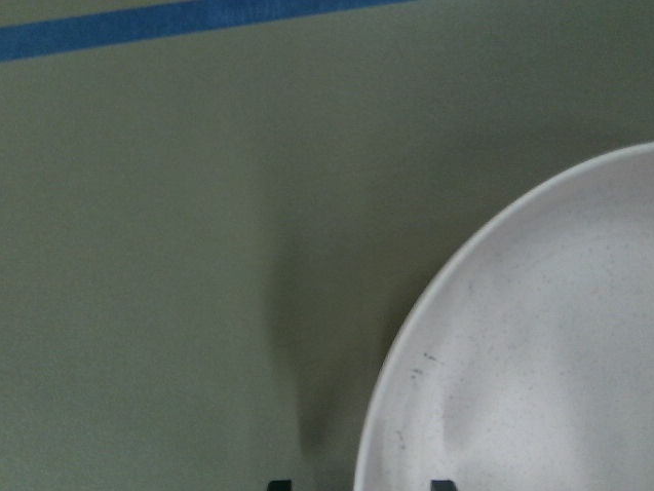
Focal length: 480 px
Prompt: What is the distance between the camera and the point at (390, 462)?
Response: 0.167 m or so.

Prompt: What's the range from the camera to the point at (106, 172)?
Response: Approximately 0.153 m.

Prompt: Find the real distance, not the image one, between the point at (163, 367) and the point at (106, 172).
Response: Somewhere around 0.067 m.

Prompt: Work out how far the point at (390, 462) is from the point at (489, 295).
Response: approx 0.068 m

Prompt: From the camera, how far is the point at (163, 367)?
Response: 0.160 m from the camera.

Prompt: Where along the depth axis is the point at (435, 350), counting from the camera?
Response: 0.168 m.

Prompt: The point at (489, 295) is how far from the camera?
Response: Somewhere near 0.170 m.

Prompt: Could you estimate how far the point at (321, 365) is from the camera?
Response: Roughly 0.170 m.

